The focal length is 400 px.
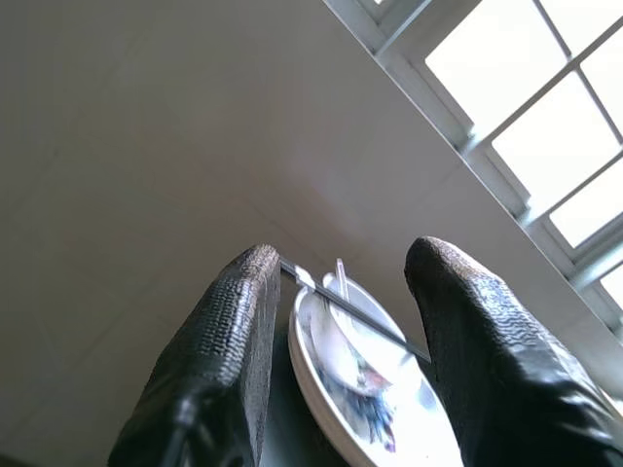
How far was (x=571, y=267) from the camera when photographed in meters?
0.695

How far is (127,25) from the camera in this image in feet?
1.313

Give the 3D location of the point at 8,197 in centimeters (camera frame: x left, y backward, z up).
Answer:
(37.3, -47.4, 3.6)

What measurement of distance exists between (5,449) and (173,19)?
2.502 ft

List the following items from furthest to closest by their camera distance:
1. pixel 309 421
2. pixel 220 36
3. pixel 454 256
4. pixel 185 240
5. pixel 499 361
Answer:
pixel 185 240 > pixel 220 36 > pixel 309 421 > pixel 454 256 > pixel 499 361

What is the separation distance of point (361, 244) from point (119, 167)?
0.320m

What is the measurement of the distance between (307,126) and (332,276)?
0.181m

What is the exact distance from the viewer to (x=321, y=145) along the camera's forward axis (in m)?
0.470

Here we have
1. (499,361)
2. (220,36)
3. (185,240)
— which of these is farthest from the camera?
(185,240)

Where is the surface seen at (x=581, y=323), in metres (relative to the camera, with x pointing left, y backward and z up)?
(-0.438, -0.640, -0.157)

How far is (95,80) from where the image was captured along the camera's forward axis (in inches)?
16.57

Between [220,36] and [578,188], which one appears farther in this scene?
[578,188]

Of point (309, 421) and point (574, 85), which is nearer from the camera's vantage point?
point (309, 421)

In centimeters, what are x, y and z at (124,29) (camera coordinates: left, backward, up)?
(19.6, -40.2, 20.4)

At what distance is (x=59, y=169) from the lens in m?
0.463

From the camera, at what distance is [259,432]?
7.1 cm

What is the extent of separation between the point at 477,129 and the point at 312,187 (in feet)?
0.872

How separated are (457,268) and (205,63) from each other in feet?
1.363

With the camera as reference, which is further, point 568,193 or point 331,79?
point 568,193

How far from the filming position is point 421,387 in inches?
15.98

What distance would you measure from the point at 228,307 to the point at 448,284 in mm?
42

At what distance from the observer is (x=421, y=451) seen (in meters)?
0.345

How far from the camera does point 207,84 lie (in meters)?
0.430
